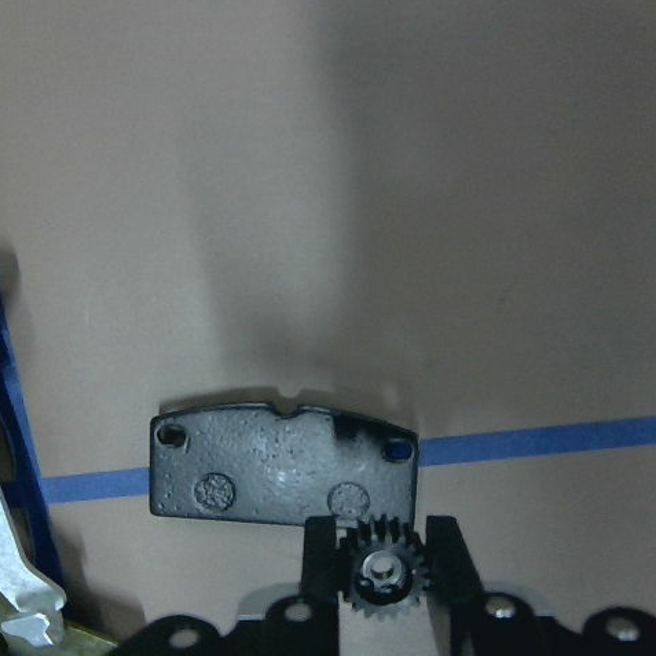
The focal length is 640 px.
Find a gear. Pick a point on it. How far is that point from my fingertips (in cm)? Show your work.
Where the fingertips would meet: at (380, 557), depth ≈ 16.0 cm
Gear: at (387, 581), depth ≈ 13.3 cm
Ahead = object depth - fingertip depth = 13.3 - 16.0 = -2.7 cm
Right of the fingertips ≈ -0.1 cm
Down from the fingertips ≈ -0.5 cm
Distance = √(ahead² + right² + down²) = √((-2.7)² + (-0.1)² + (-0.5)²) = 2.7 cm
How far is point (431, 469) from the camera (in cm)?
22.1
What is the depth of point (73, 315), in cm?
21.7
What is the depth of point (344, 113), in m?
0.202
